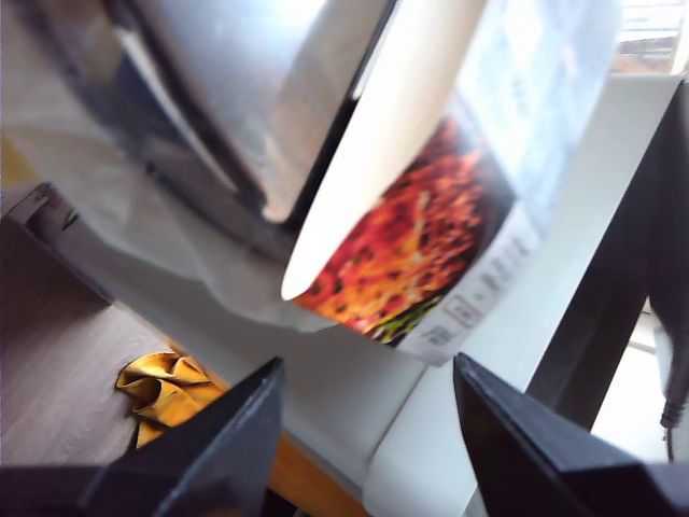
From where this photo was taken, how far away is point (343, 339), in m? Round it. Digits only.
0.31
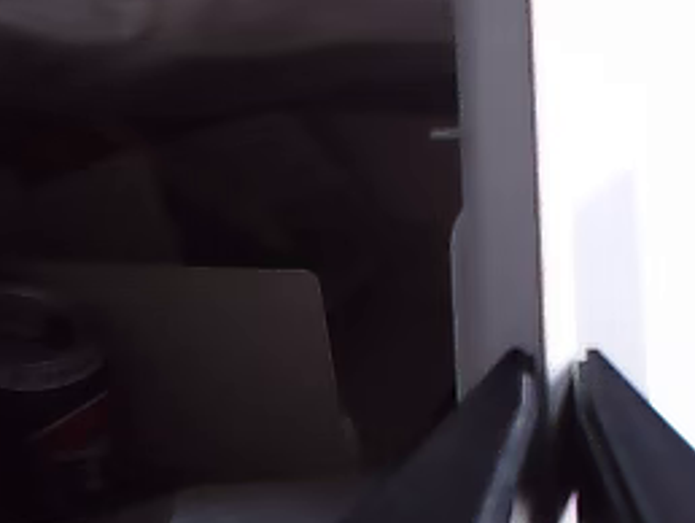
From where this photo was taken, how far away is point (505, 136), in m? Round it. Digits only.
0.12
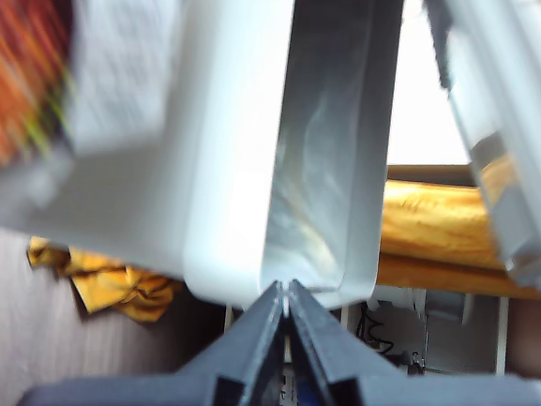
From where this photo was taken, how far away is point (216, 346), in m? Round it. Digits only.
0.09
